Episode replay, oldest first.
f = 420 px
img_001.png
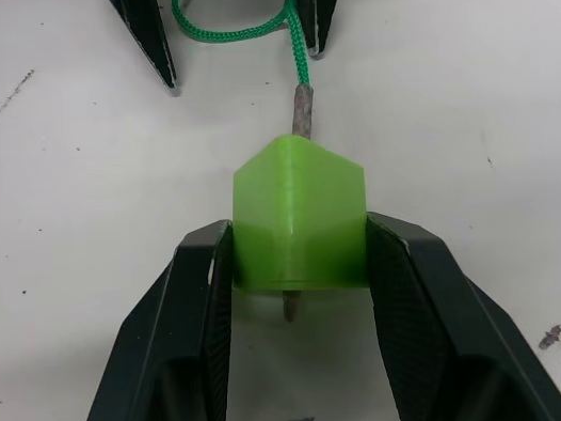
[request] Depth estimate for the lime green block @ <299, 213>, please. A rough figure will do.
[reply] 8 cm.
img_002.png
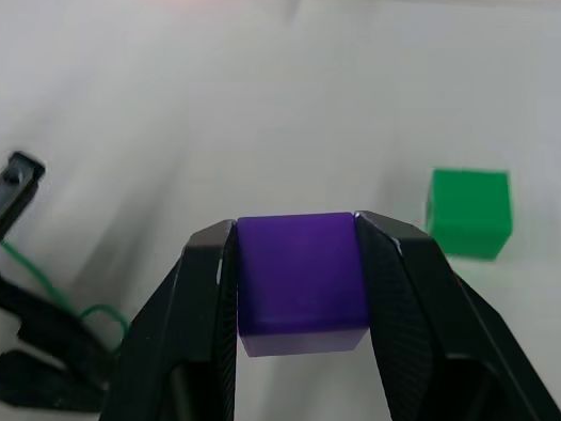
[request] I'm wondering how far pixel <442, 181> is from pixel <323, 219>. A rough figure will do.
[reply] 10 cm.
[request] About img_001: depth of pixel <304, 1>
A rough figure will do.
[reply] 12 cm.
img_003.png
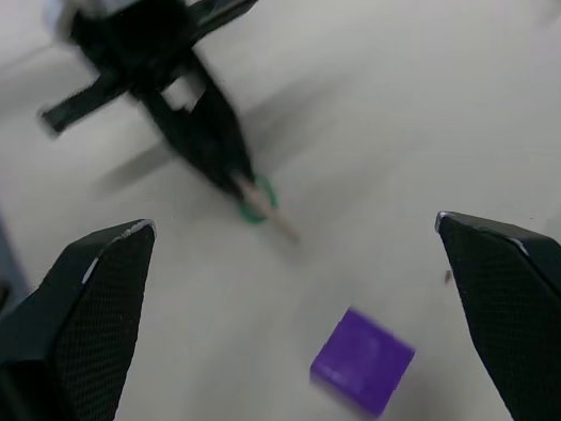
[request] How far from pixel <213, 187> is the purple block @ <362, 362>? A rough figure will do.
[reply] 12 cm.
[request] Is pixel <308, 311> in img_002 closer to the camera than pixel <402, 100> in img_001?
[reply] Yep.
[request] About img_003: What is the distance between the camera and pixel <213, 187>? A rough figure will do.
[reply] 23 cm.
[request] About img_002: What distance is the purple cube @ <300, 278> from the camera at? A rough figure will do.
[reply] 9 cm.
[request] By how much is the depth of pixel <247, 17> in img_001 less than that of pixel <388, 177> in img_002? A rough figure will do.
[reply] 9 cm.
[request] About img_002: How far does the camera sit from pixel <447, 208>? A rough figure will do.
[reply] 17 cm.
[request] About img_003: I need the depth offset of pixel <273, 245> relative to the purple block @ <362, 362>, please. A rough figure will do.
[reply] 5 cm.
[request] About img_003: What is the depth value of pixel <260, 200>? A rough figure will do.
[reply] 21 cm.
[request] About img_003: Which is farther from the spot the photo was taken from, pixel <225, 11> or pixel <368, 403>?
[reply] Pixel <225, 11>.
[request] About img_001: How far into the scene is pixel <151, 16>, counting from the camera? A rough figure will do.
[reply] 10 cm.
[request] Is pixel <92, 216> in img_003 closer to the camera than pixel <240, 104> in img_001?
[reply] Nope.
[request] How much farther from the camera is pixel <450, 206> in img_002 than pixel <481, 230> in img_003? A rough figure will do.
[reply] 8 cm.
